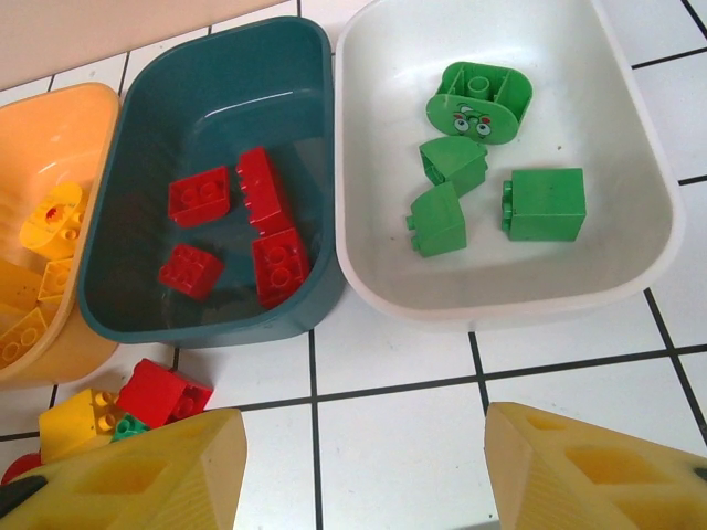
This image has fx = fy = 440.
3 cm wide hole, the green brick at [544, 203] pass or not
No.

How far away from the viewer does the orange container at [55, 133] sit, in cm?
39.0

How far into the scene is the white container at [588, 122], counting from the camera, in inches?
10.8

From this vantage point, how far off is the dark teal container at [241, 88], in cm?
37.1

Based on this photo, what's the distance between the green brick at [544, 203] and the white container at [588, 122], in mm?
77

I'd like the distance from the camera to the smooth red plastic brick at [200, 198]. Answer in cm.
33.2

